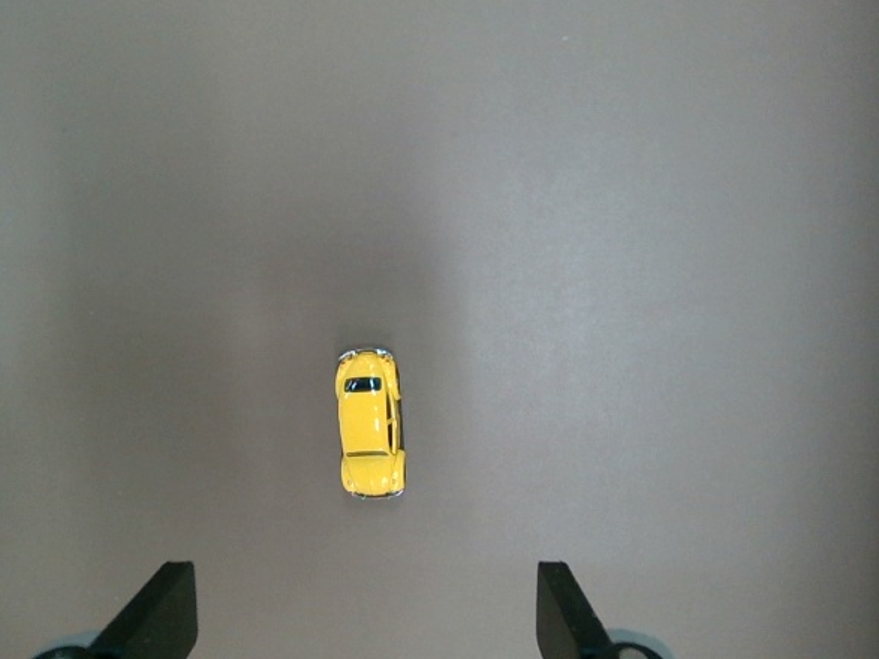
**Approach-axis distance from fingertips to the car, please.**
Around 9.6 in to go.

